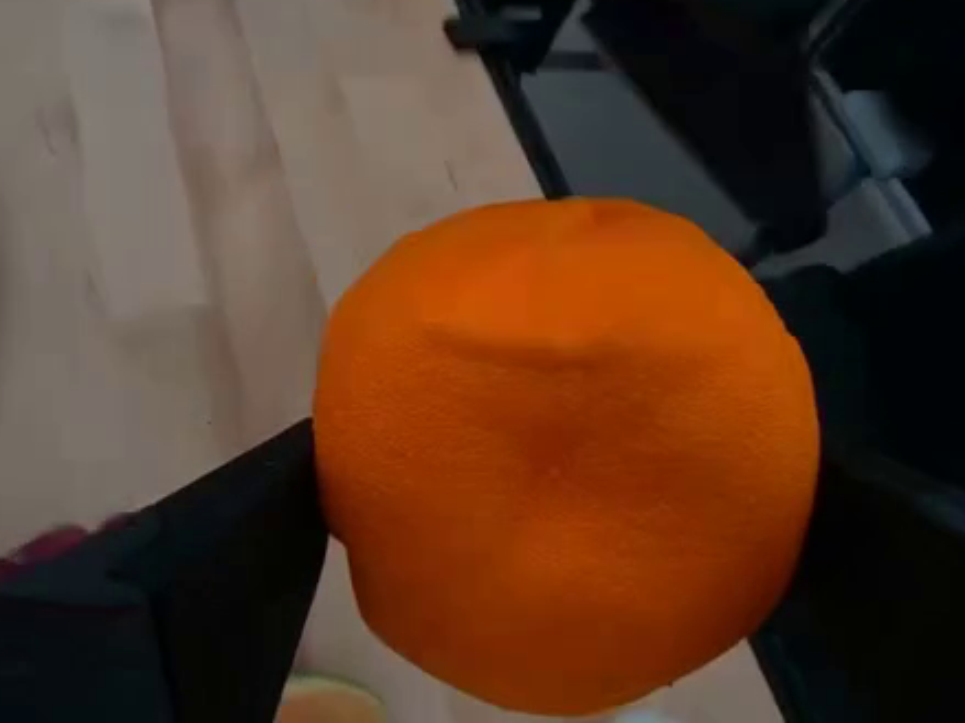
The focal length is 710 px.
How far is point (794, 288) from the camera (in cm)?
82.8
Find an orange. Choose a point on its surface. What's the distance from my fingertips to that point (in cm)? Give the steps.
Where the fingertips would meet: pixel (563, 458), depth ≈ 11.0 cm
Orange: pixel (568, 429), depth ≈ 8.1 cm
Forward = object depth - fingertip depth = 8.1 - 11.0 = -2.9 cm
Right of the fingertips ≈ -0.2 cm
Down from the fingertips ≈ -0.8 cm
Distance = √(forward² + right² + down²) = √((-2.9)² + (-0.2)² + (-0.8)²) = 3.0 cm
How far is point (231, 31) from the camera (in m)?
0.408
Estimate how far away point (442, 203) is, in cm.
40.5
